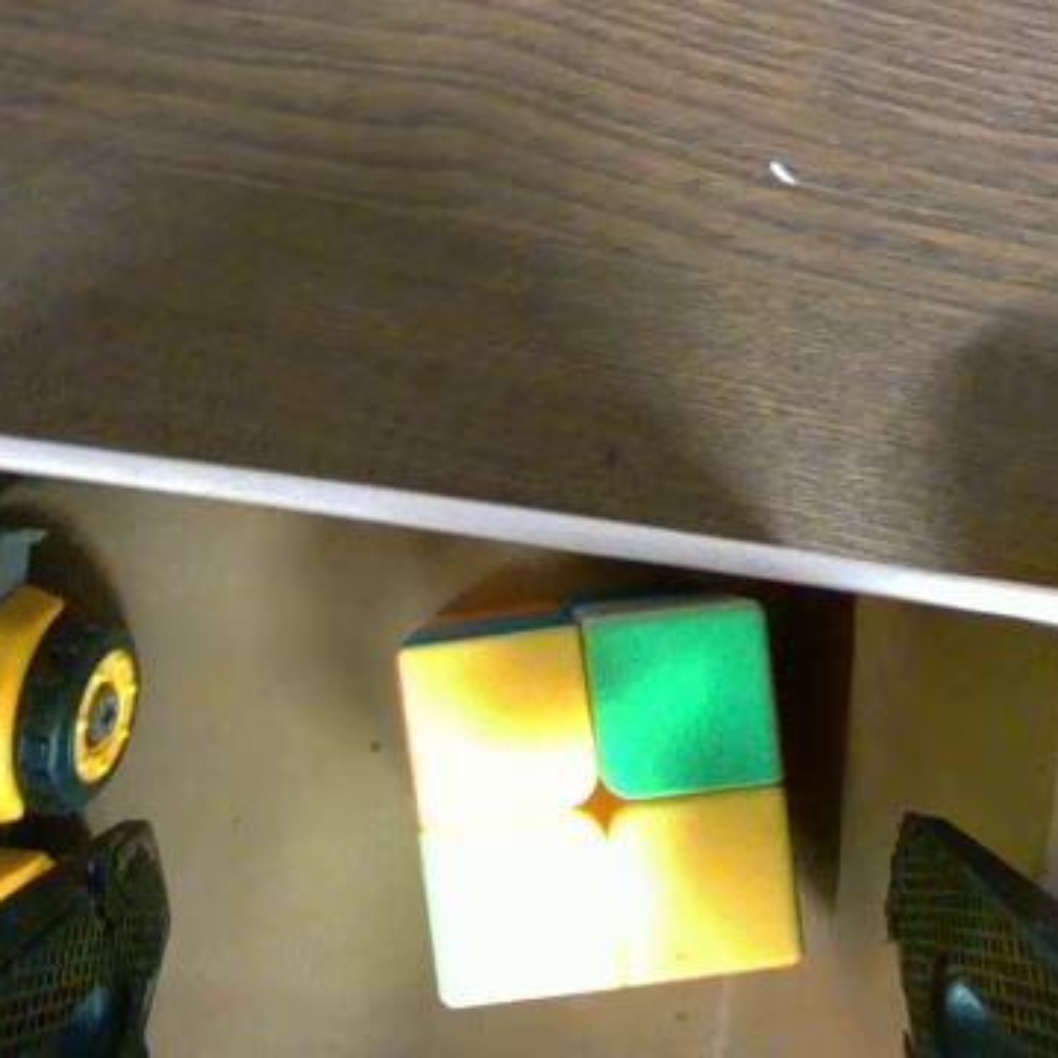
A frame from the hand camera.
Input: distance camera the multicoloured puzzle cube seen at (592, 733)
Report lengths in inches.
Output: About 5.1 inches.
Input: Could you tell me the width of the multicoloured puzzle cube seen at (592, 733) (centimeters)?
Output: About 4.9 centimeters.
